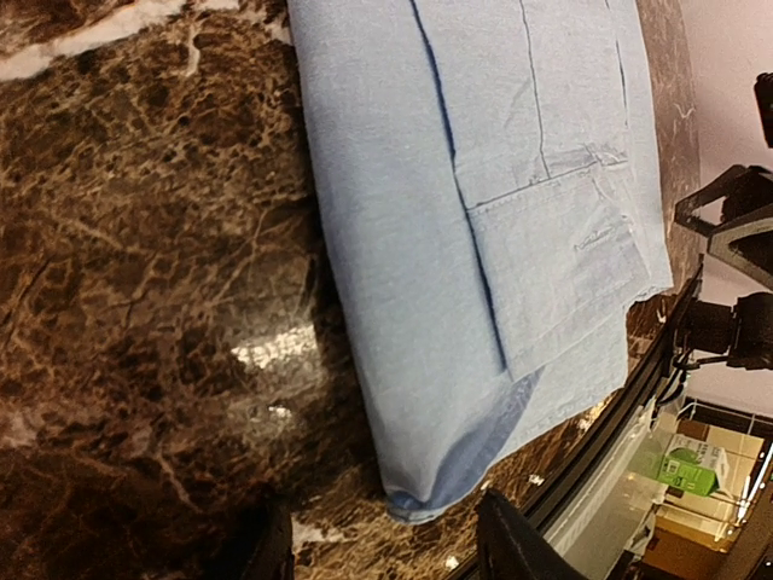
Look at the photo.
| the fabric seen at (481, 129) gripper-relative location | 1 inch right / 3 inches up / 2 inches forward. |
| distance, fingertips to the pocket seen at (562, 265) | 4 inches. |
